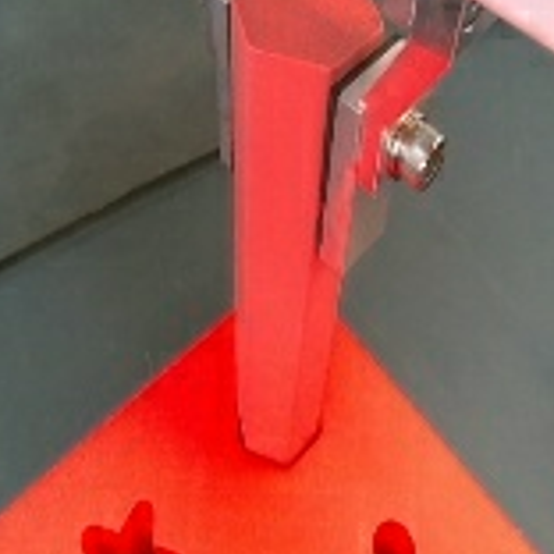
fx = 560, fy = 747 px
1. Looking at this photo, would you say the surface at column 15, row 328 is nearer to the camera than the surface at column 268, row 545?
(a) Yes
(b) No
b
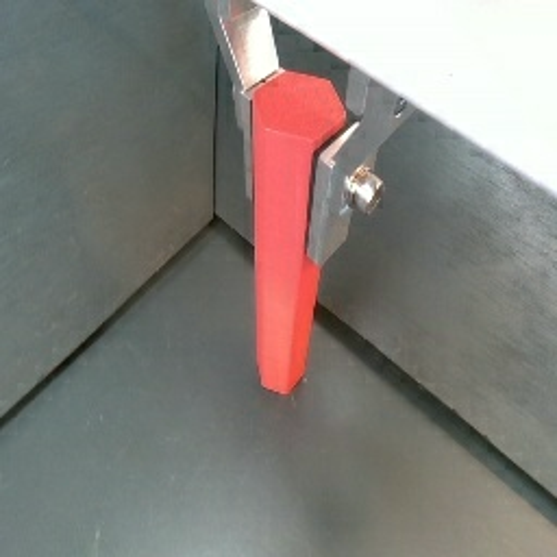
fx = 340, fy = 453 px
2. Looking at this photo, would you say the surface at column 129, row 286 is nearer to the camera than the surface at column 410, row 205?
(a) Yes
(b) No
b
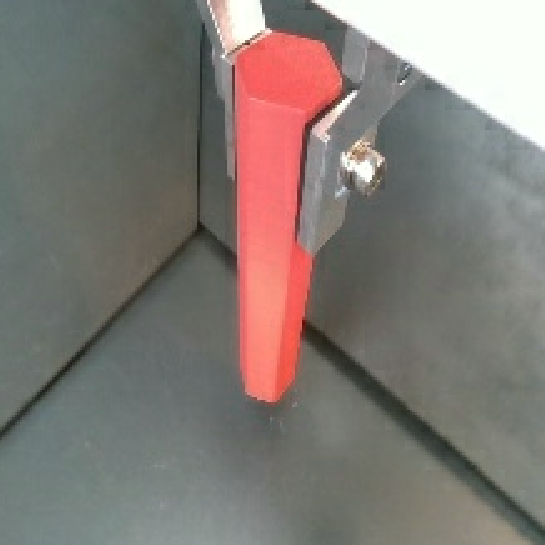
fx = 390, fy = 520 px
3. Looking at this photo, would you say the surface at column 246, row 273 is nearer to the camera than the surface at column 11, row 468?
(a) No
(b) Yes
b
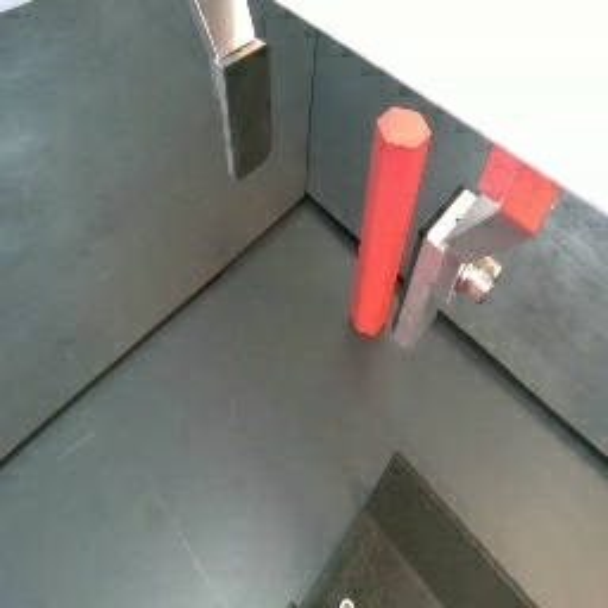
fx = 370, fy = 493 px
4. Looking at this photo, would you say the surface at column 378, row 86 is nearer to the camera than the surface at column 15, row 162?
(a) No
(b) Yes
a
